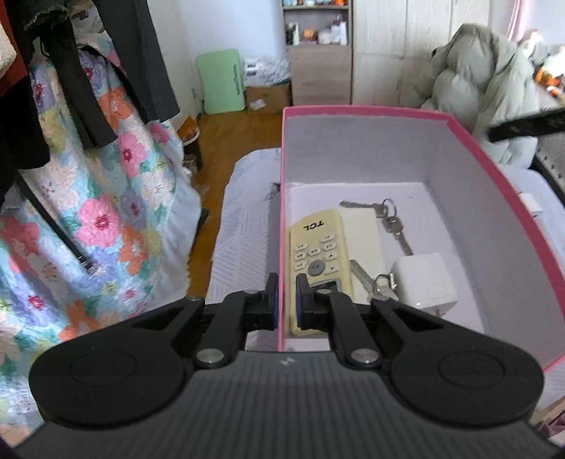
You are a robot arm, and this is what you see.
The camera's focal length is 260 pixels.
The camera's distance to the spot at 220,145 comes out to 1.86 m.
Checking the spot at 290,185 against the spot at 269,62, the farther from the camera turns out to be the spot at 269,62.
Looking at the spot at 260,106 and the spot at 446,30, the camera sits closer to the spot at 446,30.
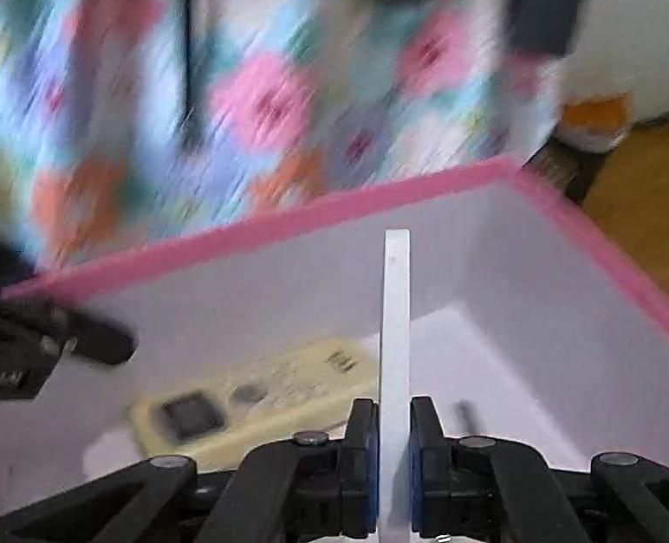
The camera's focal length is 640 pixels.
The camera's distance to the spot at 230,444 comes out to 0.28 m.
Checking the spot at 466,26 against the spot at 303,24, the farther from the camera turns out to be the spot at 466,26.
Looking at the spot at 328,274 and the spot at 300,176, the camera sits closer to the spot at 328,274.
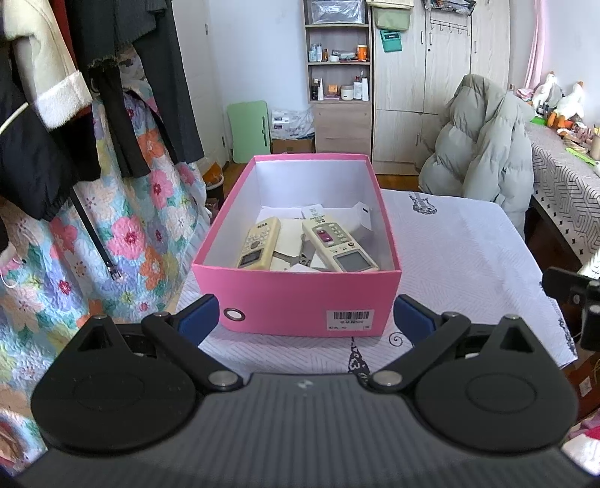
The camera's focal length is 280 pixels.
The camera's distance to the spot at 171,355 comes out to 0.07 m.
Checking the spot at 531,261 against the spot at 479,225, the farther from the camera turns out to be the spot at 479,225.
Looking at the spot at 456,94 and the spot at 195,405, the camera sits closer to the spot at 195,405.
